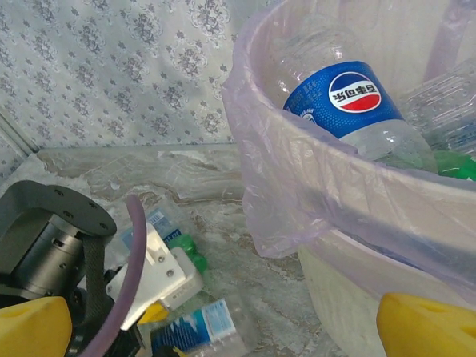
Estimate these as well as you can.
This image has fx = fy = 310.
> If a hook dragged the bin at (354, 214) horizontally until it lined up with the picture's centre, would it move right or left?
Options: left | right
left
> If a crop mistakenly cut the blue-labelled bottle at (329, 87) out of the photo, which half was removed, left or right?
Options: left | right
right
